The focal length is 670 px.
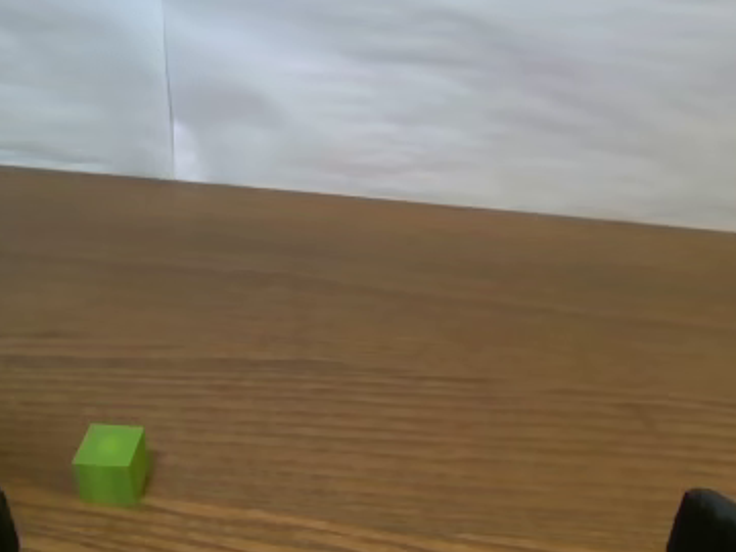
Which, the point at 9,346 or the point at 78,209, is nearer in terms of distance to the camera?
the point at 9,346

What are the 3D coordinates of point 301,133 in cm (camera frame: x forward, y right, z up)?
(62.7, -6.2, 13.1)

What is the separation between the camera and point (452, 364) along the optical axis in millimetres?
424

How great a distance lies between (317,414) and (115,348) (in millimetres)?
140

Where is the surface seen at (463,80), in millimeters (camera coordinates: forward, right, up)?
(595, 81, 168)

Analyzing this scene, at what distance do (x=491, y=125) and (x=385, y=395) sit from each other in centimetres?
31.6

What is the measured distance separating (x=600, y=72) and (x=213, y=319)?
0.385 metres

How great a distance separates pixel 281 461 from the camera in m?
0.338

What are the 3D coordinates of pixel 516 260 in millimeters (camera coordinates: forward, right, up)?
(557, 121, 12)

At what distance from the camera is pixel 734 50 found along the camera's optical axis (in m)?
0.567

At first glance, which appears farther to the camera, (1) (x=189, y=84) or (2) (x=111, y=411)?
(1) (x=189, y=84)

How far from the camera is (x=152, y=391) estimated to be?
37.9 cm

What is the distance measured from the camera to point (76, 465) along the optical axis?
0.974ft

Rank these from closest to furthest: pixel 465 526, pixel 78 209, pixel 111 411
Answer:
pixel 465 526
pixel 111 411
pixel 78 209

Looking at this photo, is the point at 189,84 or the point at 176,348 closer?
the point at 176,348

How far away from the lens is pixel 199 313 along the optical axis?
0.454 meters

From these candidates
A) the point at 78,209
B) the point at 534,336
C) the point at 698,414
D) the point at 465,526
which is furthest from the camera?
the point at 78,209

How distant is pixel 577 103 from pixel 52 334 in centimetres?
46.2

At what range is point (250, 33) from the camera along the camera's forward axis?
23.13 inches

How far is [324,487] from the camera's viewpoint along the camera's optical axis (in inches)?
12.75

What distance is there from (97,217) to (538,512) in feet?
1.432

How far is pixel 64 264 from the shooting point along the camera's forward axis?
0.499 meters

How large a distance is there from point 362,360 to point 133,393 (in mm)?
139
